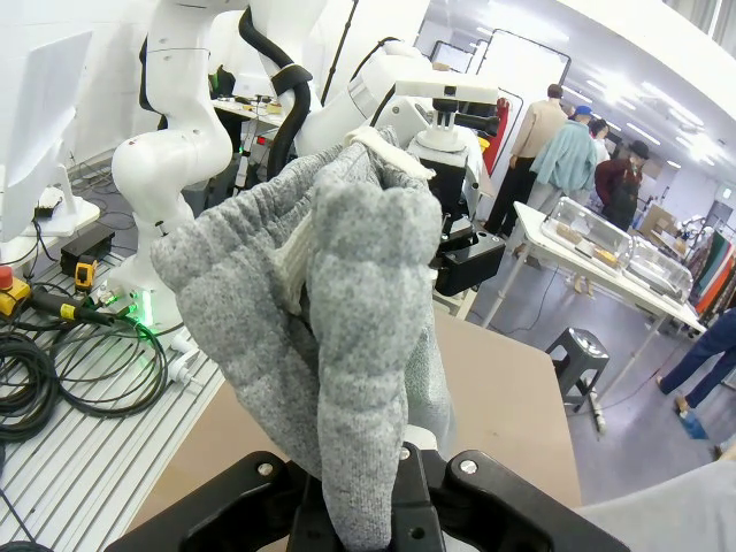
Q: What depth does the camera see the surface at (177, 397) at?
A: Its depth is about 67.2 centimetres.
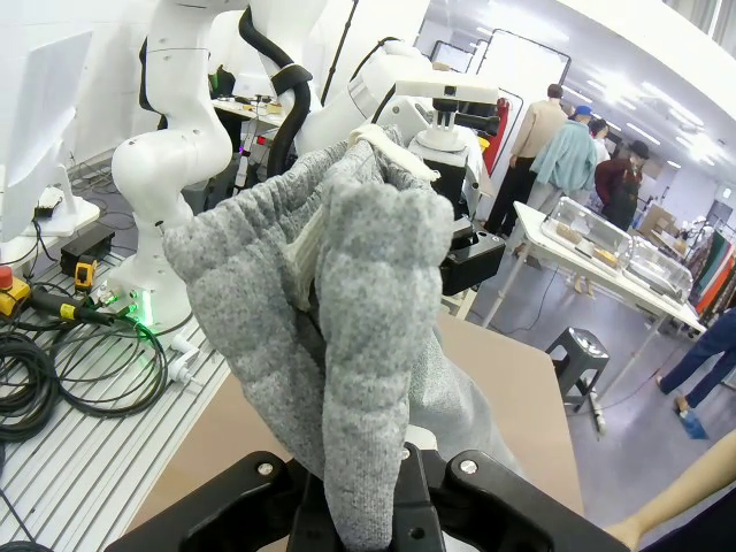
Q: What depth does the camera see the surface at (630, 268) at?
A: Its depth is about 179.0 centimetres.
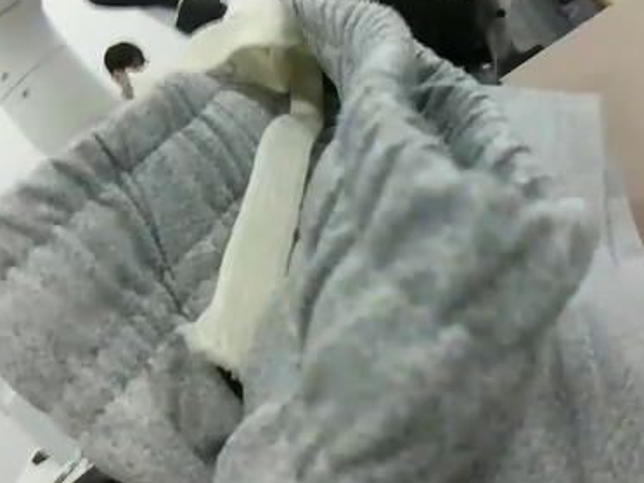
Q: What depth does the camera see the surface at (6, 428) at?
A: Its depth is about 252.2 centimetres.
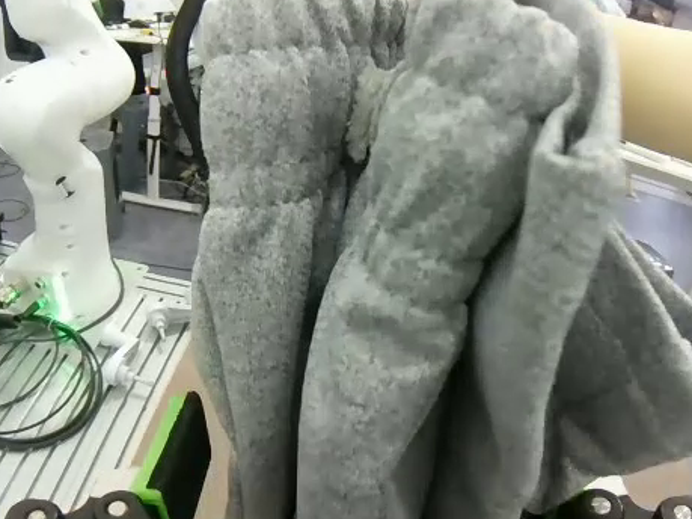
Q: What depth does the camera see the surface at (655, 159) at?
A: Its depth is about 171.5 centimetres.
